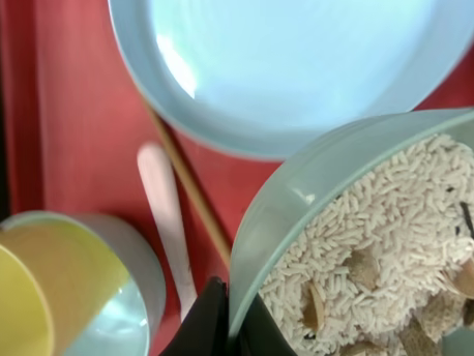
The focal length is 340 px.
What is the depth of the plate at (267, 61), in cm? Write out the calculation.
Physical span ~ 16.1 cm
Opposite edges: (129, 71), (449, 71)
Span in pixels = 449 - 129 = 320 px
Depth = focal length * physical span / span in pixels = 340 * 16.1 / 320 = 17.1 cm
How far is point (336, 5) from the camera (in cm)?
17.1
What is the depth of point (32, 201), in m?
0.24
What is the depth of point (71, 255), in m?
0.16
